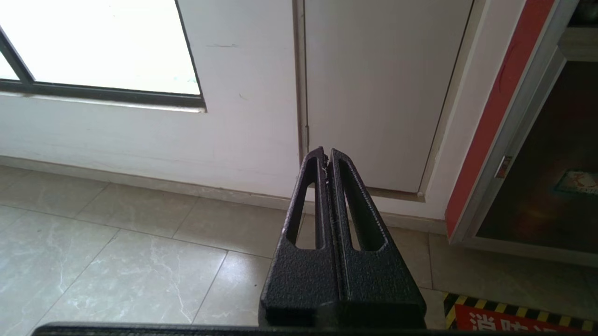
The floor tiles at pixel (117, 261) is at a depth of 135.8 centimeters.
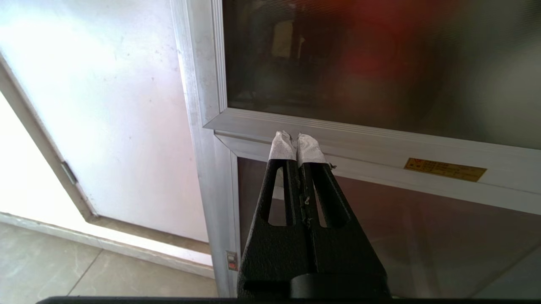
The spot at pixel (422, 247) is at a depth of 41.7 centimeters.
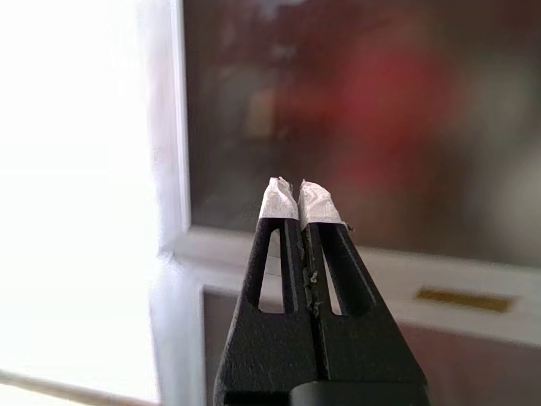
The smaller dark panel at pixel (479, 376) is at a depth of 40.9 centimeters.
